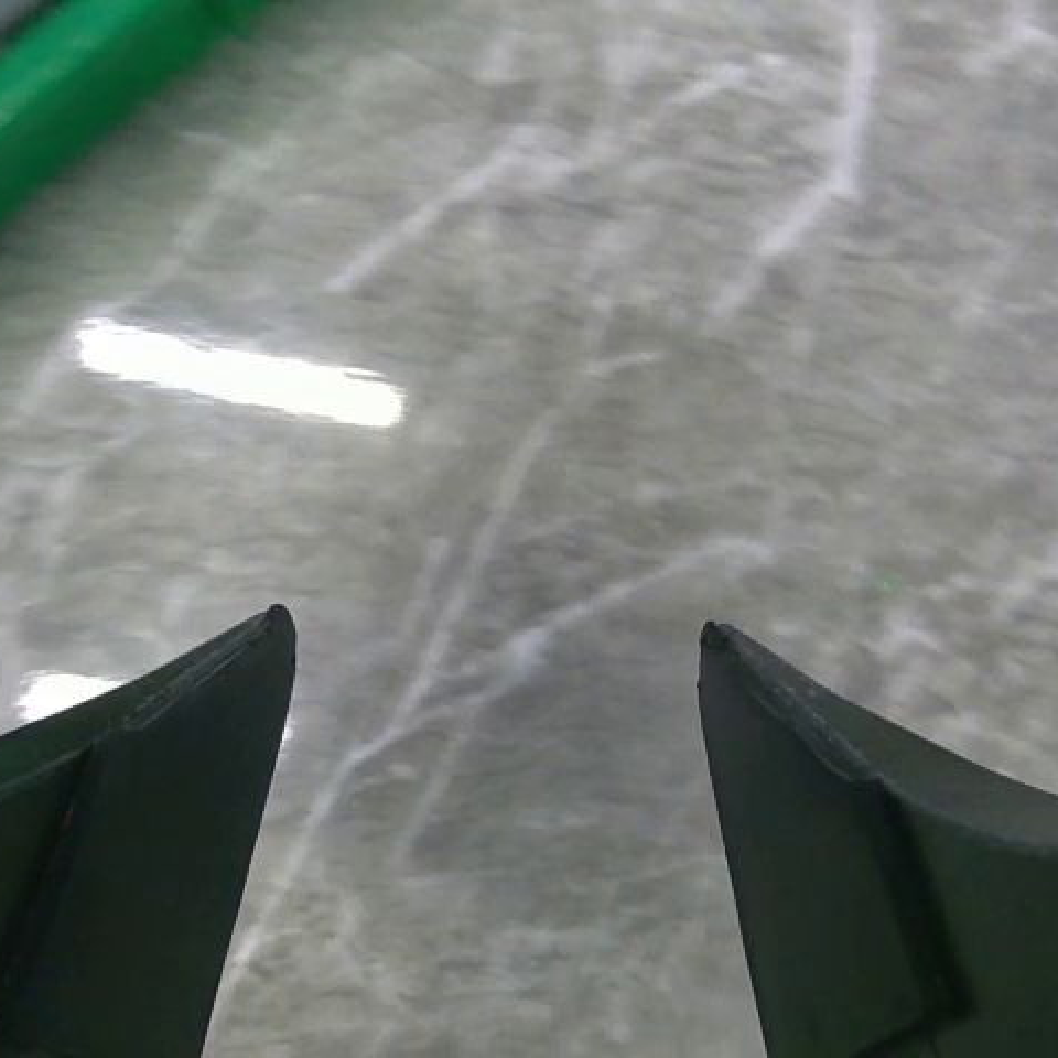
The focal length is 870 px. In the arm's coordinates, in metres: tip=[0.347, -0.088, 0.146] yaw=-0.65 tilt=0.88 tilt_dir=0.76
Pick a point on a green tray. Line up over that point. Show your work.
Green tray: at (78, 71)
Where the gripper would land: (433, 583)
Gap right in the picture ≈ -0.088 m
Gap up in the picture ≈ 0.124 m
Picture right, in the arm's axes = (cos(yaw), sin(yaw)) = (cos(-0.65), sin(-0.65)) = (0.796, -0.605)
Picture up, in the arm's axes = (-sin(yaw), cos(yaw)) = (0.605, 0.796)
Move = gap right * picture right + gap up * picture up = -0.088 * (0.796, -0.605) + 0.124 * (0.605, 0.796) = (0.005, 0.152) m
New position = tip + move = (0.347, -0.088) + (0.005, 0.152) = (0.352, 0.064) m
Length of the move = sqrt(0.005^2 + 0.152^2) = 0.152 m
Lined up before the move (within 0.02 m)? 0.152 >= 0.02, so no
